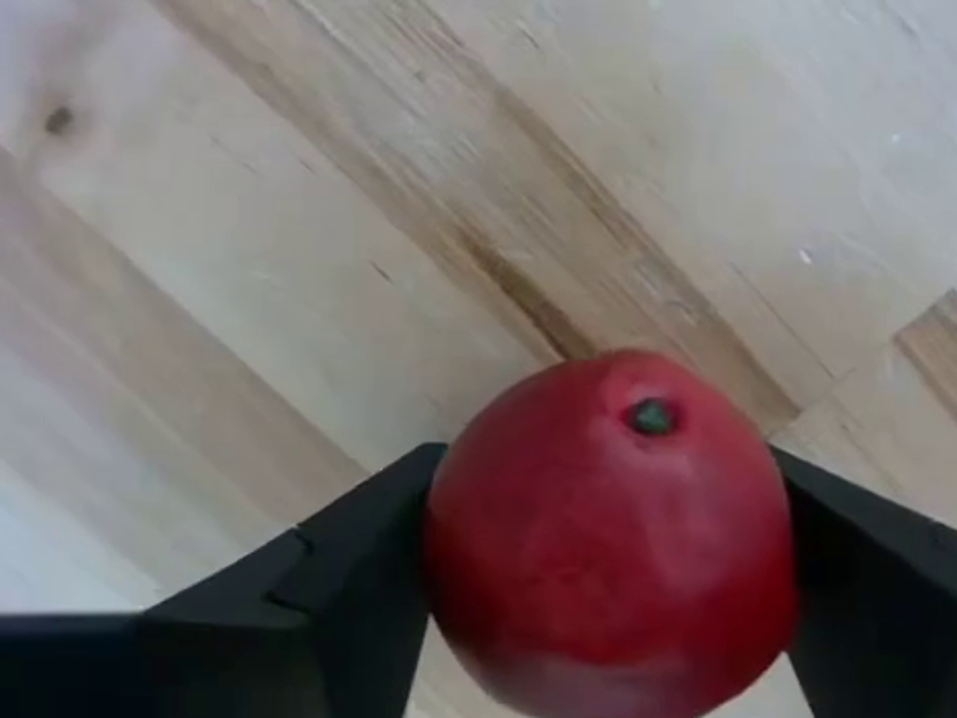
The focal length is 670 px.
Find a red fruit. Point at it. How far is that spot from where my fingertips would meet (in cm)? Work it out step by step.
Where the fingertips would meet: pixel (606, 477), depth ≈ 10.9 cm
Red fruit: pixel (608, 530), depth ≈ 7.1 cm
Ahead = object depth − fingertip depth = 7.1 − 10.9 = -3.8 cm
Right of the fingertips ≈ -0.3 cm
Down from the fingertips ≈ -0.1 cm
Straight-line distance = √(ahead² + right² + down²) = √((-3.8)² + (-0.3)² + (-0.1)²) = 3.8 cm
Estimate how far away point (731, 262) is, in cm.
9.6
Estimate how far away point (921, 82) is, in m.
0.088
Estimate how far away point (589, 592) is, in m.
0.071
